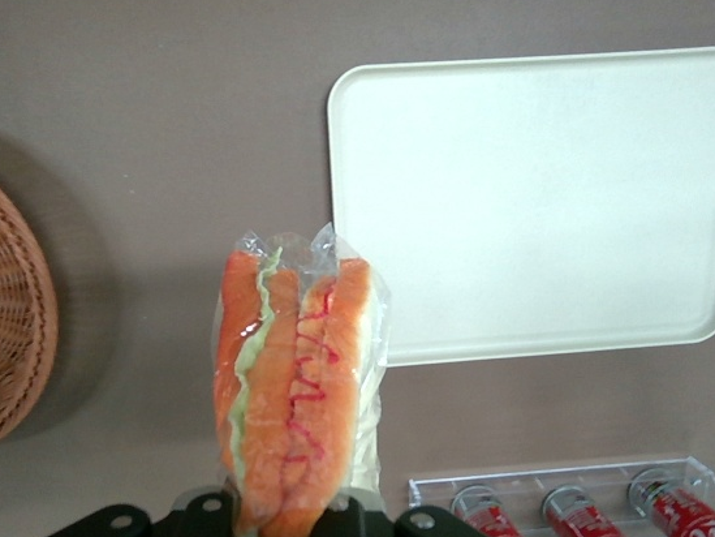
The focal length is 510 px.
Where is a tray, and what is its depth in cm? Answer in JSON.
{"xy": [533, 203], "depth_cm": 45.9}
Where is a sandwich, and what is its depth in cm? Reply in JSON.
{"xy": [294, 387], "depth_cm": 12.7}
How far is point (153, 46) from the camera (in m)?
0.411
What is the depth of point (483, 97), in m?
0.432
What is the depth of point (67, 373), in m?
0.478
